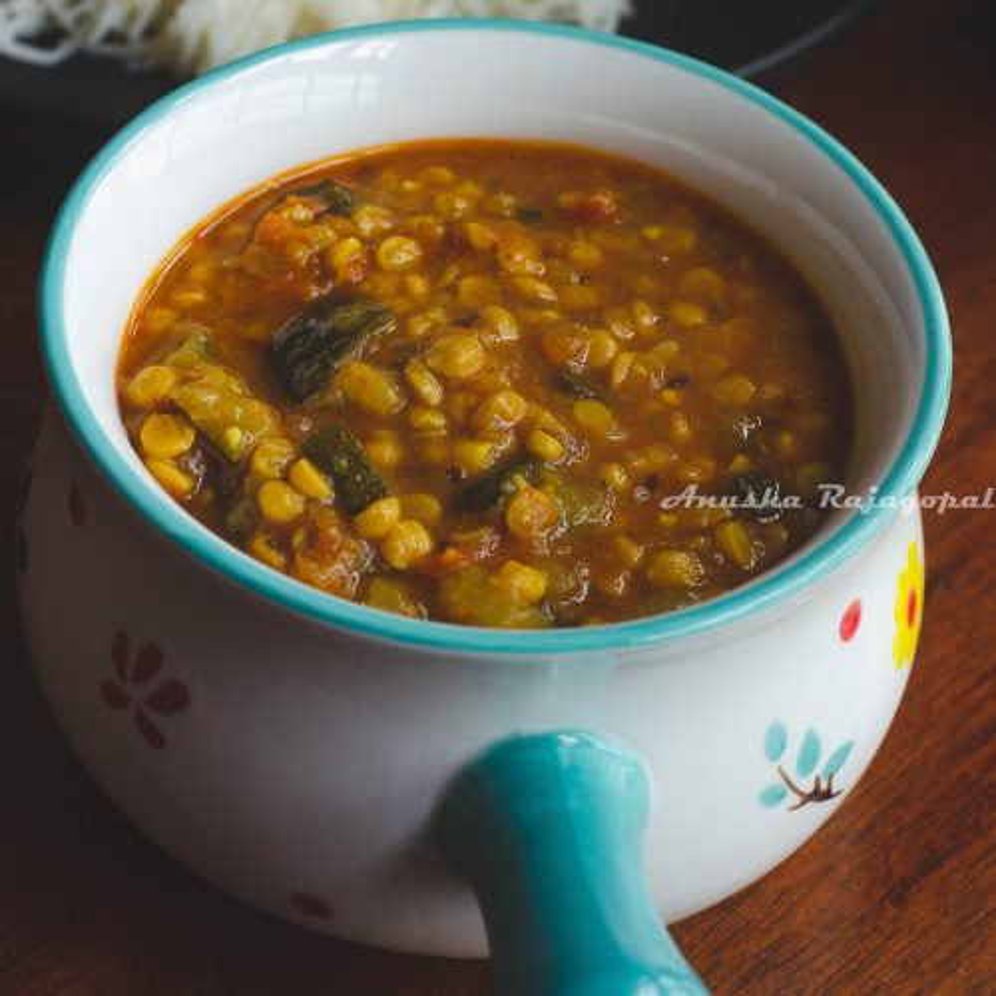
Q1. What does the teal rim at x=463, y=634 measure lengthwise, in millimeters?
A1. roughly 112 millimeters

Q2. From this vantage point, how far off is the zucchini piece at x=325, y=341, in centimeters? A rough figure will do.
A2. roughly 36 centimeters

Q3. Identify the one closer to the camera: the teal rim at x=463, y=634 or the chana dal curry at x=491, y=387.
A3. the teal rim

